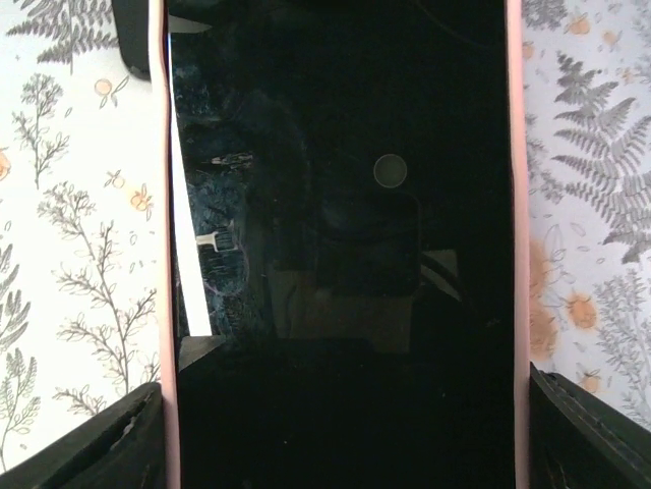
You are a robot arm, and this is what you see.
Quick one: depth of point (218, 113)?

Around 8.8 centimetres.

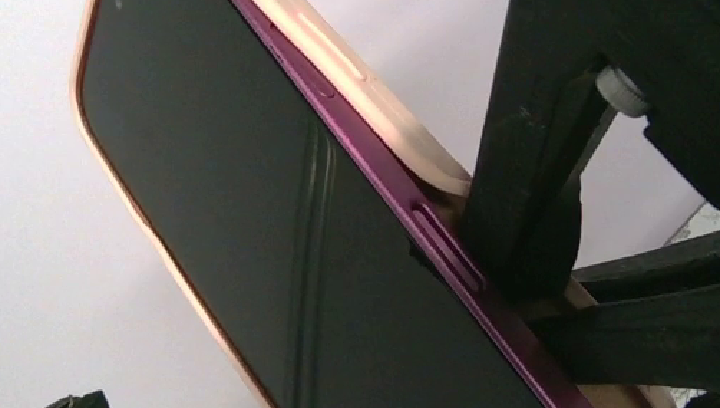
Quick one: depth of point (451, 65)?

Around 42.4 centimetres.

